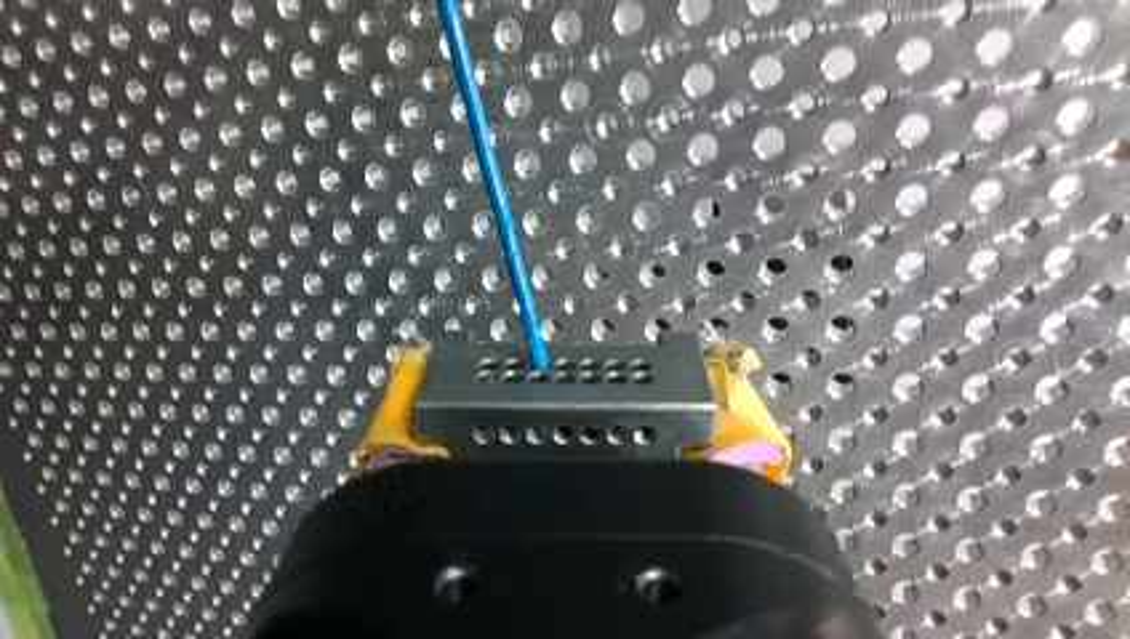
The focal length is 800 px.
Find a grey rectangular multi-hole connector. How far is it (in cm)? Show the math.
Position in the image: (622, 398)
Edges: (419, 400), (709, 396)
Span in pixels = sqrt((709 - 419)^2 + (400 - 396)^2) = 290 px
True span: about 4.0 cm
Depth = focal length * true span / span in pixels = 800 * 4.0 / 290 = 11.0 cm
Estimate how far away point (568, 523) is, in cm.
8.1
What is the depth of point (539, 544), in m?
0.078
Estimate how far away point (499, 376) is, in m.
0.116
